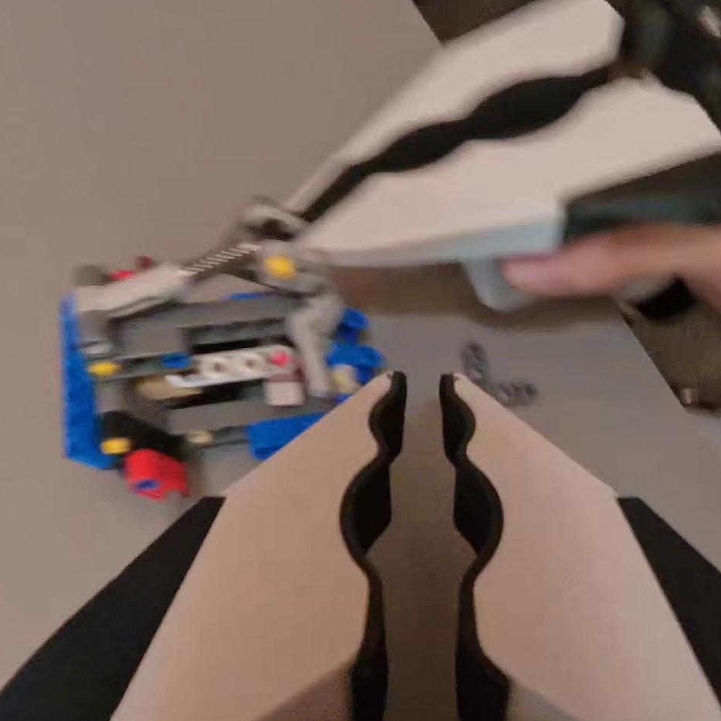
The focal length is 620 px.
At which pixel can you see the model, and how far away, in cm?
(199, 380), 15.7 cm

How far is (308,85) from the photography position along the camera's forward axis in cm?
27.0

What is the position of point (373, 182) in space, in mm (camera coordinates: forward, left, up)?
(154, -5, 41)

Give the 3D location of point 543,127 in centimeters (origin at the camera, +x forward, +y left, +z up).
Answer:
(17.4, -5.1, 6.2)

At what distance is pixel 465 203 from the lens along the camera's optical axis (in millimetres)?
148

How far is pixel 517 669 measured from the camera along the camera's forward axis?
6.5cm

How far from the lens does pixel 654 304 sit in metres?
0.23

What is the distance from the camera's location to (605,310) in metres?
0.23

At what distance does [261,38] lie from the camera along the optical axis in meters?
0.28

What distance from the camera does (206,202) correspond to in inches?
9.07

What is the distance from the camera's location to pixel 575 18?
6.60 inches
